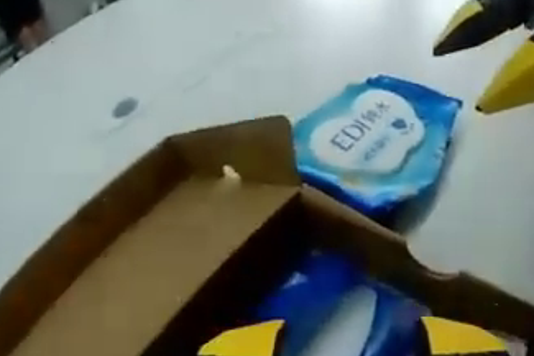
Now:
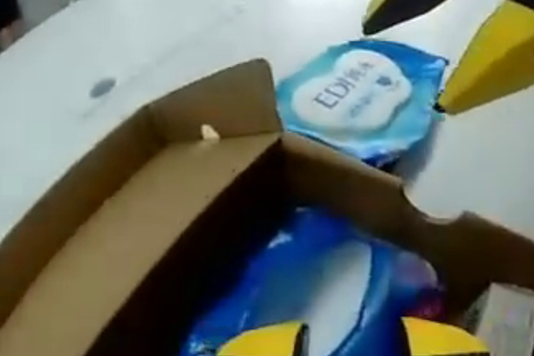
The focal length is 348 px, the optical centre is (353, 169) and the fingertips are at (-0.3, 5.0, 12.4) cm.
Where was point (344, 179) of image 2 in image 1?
[354, 233]
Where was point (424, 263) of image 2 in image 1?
[424, 309]
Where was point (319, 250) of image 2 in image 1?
[329, 293]
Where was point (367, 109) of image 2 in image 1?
[381, 152]
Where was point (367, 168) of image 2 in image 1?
[375, 226]
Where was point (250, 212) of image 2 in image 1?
[268, 256]
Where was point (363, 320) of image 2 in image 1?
out of view
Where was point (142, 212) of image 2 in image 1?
[165, 243]
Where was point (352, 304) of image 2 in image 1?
[355, 344]
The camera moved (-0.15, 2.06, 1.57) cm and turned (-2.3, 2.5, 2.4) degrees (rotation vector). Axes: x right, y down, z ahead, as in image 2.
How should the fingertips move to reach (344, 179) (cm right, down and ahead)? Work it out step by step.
Match in image 1: (354, 233)
Lens distortion: small
Without the rotation = (354, 233) rotated by (2.3, -2.5, -2.4) degrees = (341, 219)
Parallax in y = 219 − 179 = 40 px
Pixels from centre = 219 − 169 = 50 px
Depth = (focal length × move down − pixels from centre × move ahead) ÷ parallax = (348 × 2.06 − 50 × 1.57) ÷ 40 = (716.88 − 78.5) ÷ 40 = 638.38 ÷ 40 = 16.0 cm
Right of the camera = (x − centre x) × depth ÷ focal length = (344 − 353) × 16.0 ÷ 348 = -0.4 cm
Down from the camera = (y − centre y) × depth ÷ focal length = (179 − 169) × 16.0 ÷ 348 = 0.5 cm
From the fingertips = (right, down, depth) − fingertips = (-0.4, 0.5, 16.0) − (-0.3, 5.0, 12.4) = (-0.1, -4.5, 3.6) cm
Would the fingertips close on that exact spot? no
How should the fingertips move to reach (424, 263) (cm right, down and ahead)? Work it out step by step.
Match in image 1: (424, 309)
Lens distortion: too large to triangulate
Estimated depth ≈ 15.2 cm
Right of the camera ≈ 3.3 cm
Down from the camera ≈ 4.3 cm
From the fingertips = (right, down, depth) − fingertips = (3.3, 4.3, 15.2) − (-0.3, 5.0, 12.4) = (3.6, -0.7, 2.8) cm
Would the fingertips close on that exact spot? no
